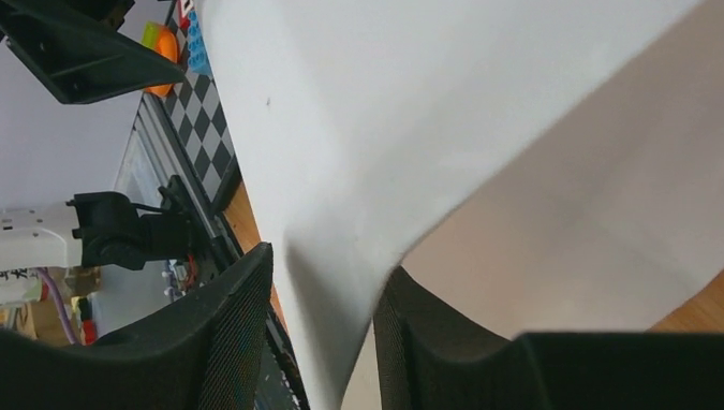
Compared to point (157, 339), how much farther from the lens is point (549, 163)?
a. 8 inches
b. 15 inches
a.
Point (331, 322) is how far from point (549, 163)?
a. 7 inches
b. 4 inches
a.
I'm wondering how far point (708, 185) is from point (157, 339).
a. 18 inches
b. 10 inches
c. 30 inches
b.
Tell me the distance between the camera and point (622, 175).
a. 5 inches
b. 10 inches
b.
Distance of point (708, 185) from the lens?
a. 5 inches
b. 2 inches
c. 9 inches
c.
Where along the depth axis is point (208, 286), counting from the camera?
a. 19 inches
b. 9 inches
c. 2 inches
d. 4 inches
d.
